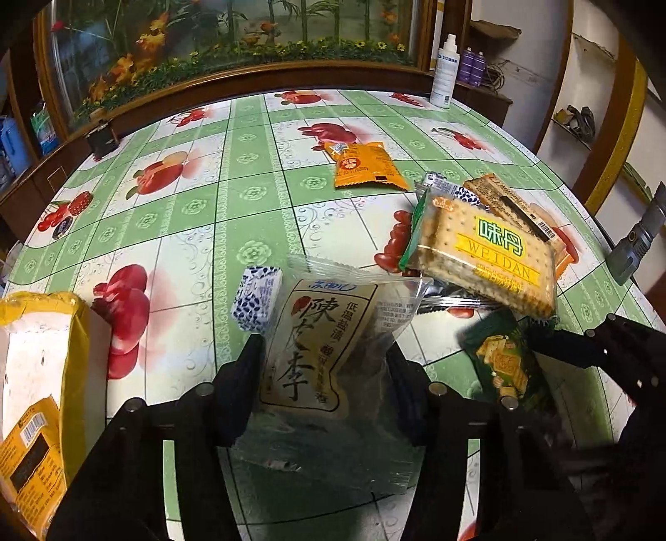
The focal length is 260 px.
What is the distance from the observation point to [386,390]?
0.10 meters

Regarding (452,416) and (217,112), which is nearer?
(452,416)

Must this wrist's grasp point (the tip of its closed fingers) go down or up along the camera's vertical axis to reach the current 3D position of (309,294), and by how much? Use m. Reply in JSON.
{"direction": "up", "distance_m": 0.026}

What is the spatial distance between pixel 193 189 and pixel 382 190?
17.1cm

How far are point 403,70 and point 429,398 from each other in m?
1.34

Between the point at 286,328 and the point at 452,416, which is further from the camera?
the point at 286,328

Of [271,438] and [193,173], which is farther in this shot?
[193,173]

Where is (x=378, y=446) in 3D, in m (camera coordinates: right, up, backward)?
(0.025, -0.077, -0.092)

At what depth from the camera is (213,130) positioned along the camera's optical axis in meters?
0.30

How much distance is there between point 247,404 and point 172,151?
324 mm

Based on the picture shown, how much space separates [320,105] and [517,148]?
1.139 ft

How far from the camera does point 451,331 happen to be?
13.0 cm

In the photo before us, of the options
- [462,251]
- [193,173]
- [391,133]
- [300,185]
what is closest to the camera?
[462,251]

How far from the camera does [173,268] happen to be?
155 millimetres

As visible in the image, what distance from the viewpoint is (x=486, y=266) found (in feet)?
0.35

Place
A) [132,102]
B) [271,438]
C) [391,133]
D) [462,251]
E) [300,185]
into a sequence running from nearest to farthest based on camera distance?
[271,438]
[462,251]
[300,185]
[391,133]
[132,102]

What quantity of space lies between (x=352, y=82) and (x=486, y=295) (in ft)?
3.89

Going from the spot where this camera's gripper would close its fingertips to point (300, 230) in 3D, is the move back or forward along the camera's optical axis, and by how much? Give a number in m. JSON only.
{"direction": "forward", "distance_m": 0.044}

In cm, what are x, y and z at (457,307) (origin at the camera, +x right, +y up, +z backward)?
(8.2, -2.1, -13.6)

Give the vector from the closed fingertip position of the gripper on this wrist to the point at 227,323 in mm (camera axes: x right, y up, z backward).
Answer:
(-51, 7, -2)

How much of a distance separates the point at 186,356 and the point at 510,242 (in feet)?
0.62

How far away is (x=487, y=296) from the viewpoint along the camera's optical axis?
11.8cm

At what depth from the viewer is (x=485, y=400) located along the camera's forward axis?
0.10 meters

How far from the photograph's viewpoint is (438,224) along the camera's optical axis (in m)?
0.12

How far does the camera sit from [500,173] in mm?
249

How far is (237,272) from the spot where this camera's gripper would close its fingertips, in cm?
6.6

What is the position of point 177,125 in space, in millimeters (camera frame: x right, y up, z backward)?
(-242, 252, -334)
